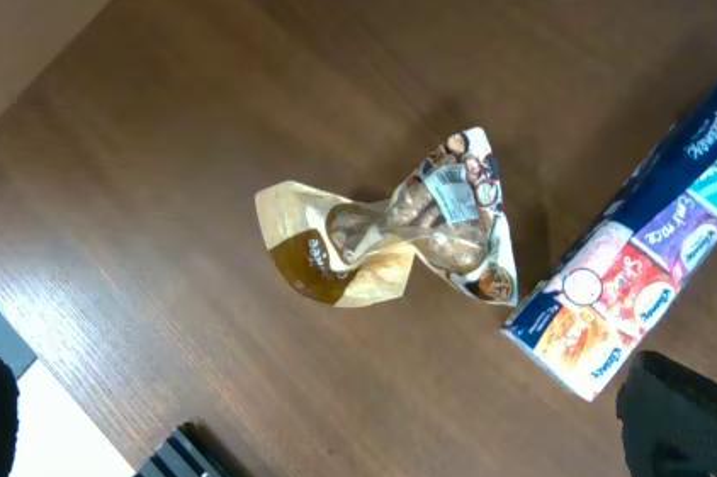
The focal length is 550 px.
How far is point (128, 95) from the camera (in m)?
0.550
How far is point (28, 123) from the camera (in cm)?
55.9
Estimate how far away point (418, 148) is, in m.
0.500
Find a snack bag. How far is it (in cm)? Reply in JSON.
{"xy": [345, 243], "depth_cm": 44.3}
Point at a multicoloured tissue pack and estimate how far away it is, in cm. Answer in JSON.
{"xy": [578, 325], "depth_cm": 39.6}
